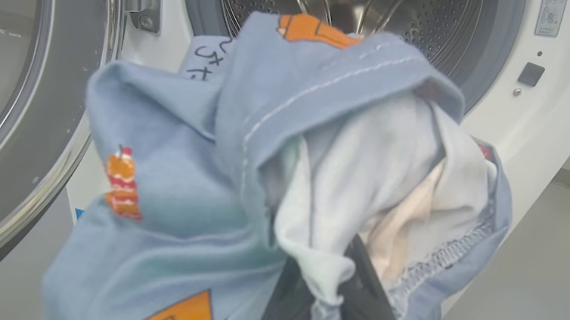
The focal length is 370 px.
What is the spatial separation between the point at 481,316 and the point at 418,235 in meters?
0.695

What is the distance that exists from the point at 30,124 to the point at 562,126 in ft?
1.584

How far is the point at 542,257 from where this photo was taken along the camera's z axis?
825mm

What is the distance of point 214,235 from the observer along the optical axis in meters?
0.098

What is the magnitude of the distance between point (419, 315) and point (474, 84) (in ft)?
1.137

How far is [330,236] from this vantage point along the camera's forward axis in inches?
3.18

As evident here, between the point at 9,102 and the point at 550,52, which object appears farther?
the point at 550,52

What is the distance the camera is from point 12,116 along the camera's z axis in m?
0.268

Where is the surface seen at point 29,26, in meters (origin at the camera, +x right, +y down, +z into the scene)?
(-0.161, -0.085, 0.257)

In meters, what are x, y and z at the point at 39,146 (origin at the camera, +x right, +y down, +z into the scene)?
(-0.151, -0.008, 0.250)

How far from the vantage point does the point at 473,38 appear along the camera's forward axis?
37.6 centimetres

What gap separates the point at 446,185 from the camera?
0.098 metres

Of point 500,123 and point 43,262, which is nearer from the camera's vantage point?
point 500,123

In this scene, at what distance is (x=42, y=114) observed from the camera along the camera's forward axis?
10.20 inches

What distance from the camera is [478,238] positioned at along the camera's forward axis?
0.378 feet

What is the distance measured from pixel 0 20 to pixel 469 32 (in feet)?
1.294

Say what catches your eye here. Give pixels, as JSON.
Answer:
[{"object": "garment", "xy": [181, 161]}]
